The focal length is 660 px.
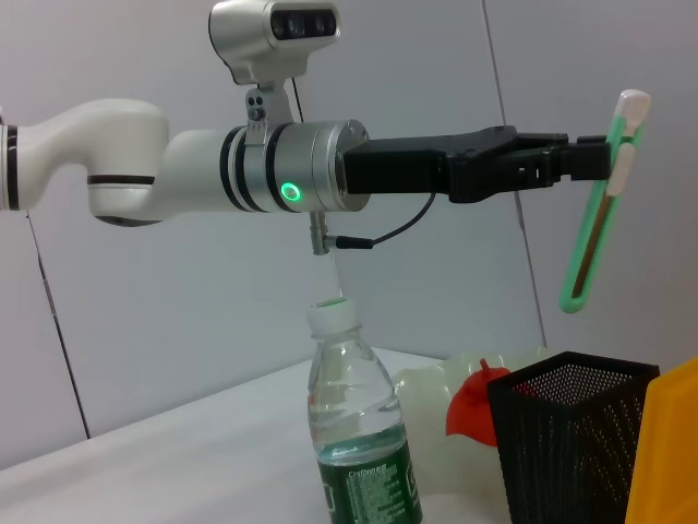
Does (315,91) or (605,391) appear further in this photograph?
(315,91)

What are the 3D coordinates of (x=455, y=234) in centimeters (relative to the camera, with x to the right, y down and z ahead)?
(11.8, -3.4, 78.3)

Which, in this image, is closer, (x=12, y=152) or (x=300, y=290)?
(x=12, y=152)

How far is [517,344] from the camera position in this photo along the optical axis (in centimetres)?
74.6

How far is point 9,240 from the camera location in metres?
0.825

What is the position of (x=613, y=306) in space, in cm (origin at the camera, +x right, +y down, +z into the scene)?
(24.0, 4.0, 62.0)

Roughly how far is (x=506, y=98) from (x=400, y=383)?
30.2 centimetres

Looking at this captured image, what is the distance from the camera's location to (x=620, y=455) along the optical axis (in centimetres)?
36.6

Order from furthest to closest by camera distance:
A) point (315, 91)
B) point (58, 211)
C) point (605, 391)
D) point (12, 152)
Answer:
point (315, 91)
point (58, 211)
point (12, 152)
point (605, 391)

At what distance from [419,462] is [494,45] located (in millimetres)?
406

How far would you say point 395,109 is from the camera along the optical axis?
81.8 cm

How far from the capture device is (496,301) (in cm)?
75.5

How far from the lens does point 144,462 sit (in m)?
0.730

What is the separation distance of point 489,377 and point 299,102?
60.4 centimetres

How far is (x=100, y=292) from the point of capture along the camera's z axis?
0.876 meters

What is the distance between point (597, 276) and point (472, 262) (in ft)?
0.564

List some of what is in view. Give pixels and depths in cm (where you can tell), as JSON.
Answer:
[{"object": "art knife", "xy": [597, 213]}, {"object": "pen holder", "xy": [567, 436], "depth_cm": 35.7}]

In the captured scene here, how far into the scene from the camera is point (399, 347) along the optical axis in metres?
0.953
